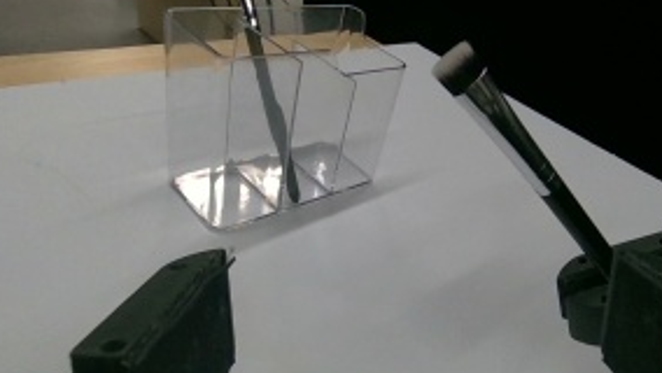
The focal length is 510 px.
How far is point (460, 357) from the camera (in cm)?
25.5
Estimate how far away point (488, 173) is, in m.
0.409
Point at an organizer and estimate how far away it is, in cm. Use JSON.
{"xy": [280, 85], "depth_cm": 24.8}
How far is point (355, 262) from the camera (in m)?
0.292
